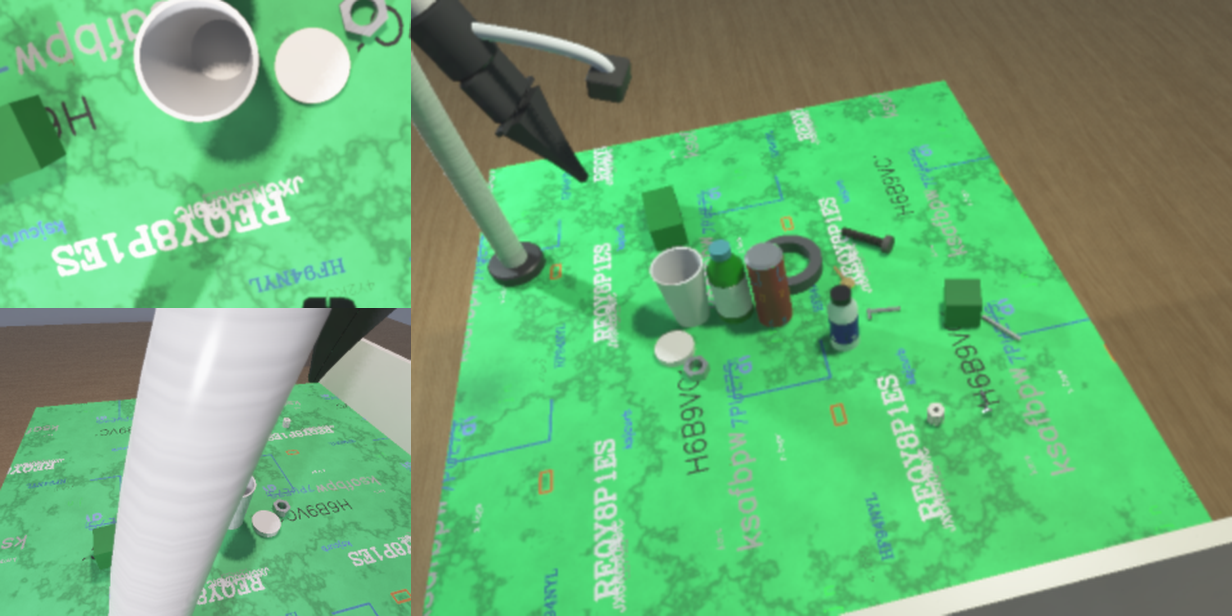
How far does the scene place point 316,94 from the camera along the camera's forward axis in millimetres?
413

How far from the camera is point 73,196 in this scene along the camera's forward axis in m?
0.48

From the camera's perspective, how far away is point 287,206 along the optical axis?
45.2 cm

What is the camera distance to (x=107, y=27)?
17.37 inches

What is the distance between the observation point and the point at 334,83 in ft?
1.34

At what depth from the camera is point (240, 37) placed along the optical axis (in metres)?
0.42

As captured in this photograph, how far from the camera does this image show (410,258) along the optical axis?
1.458 ft
